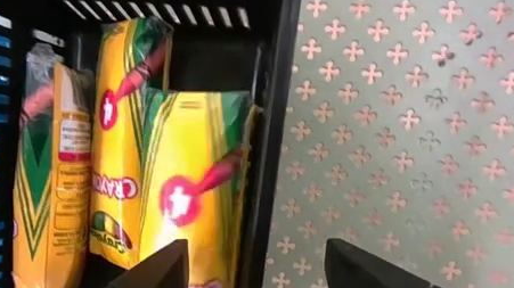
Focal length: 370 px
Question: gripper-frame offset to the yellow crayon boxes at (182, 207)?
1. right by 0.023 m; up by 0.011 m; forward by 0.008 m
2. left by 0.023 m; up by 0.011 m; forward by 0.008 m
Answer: 2. left by 0.023 m; up by 0.011 m; forward by 0.008 m

